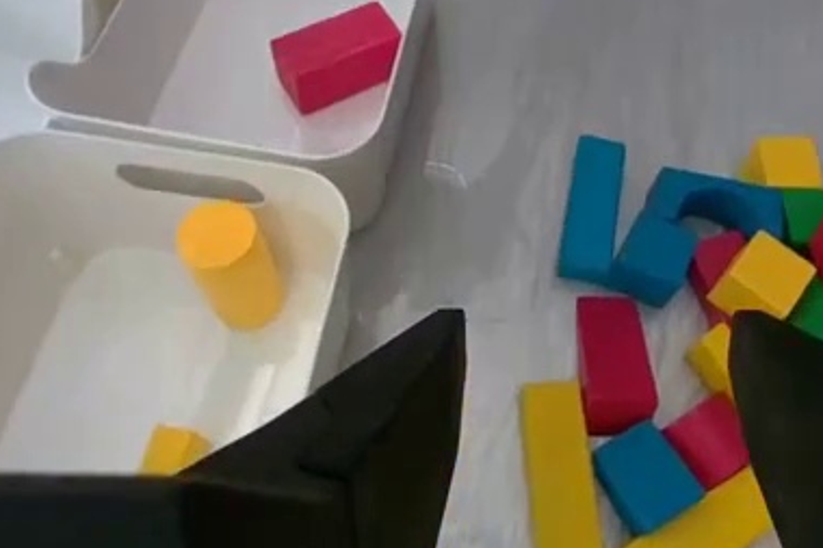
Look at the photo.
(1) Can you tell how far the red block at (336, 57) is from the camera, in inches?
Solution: Close to 13.6 in.
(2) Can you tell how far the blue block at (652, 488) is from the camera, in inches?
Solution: Close to 10.9 in.
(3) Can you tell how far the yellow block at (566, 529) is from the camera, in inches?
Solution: Close to 10.8 in.
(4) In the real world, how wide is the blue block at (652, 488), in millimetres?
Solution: About 32 mm, judging by the image.
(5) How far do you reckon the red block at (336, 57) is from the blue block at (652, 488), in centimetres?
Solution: ~24.4 cm
